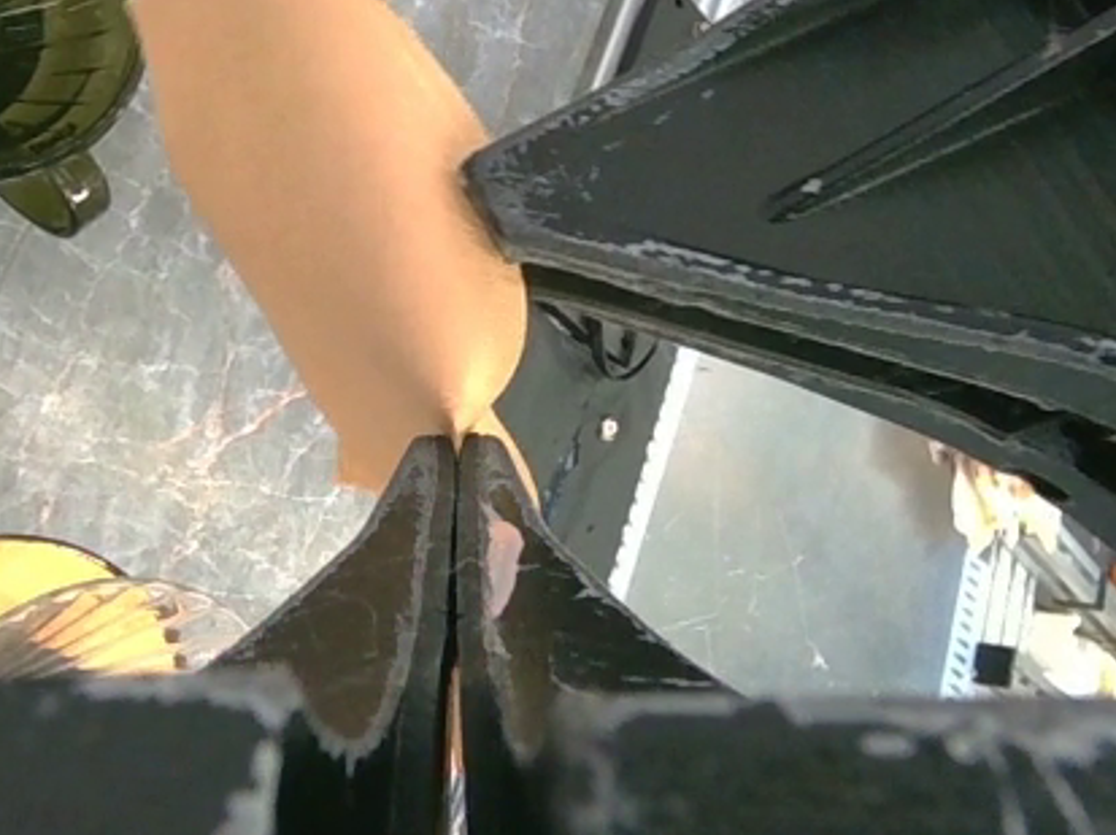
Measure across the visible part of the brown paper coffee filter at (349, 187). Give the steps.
Actual size ≈ 3.7 cm
Edges: (227, 254), (476, 118)
Apparent size = √((476 - 227)² + (254 - 118)²) = 284 px
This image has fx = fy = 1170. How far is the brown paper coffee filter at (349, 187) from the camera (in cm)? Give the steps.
Distance = focal length × actual size / apparent size = 1170 × 3.7 / 284 = 15.2 cm
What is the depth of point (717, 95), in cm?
14.1
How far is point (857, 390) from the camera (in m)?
0.148
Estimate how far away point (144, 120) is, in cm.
40.3
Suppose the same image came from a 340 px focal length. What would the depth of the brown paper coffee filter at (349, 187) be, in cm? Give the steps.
Distance = focal length × actual size / apparent size = 340 × 3.7 / 284 = 4.4 cm
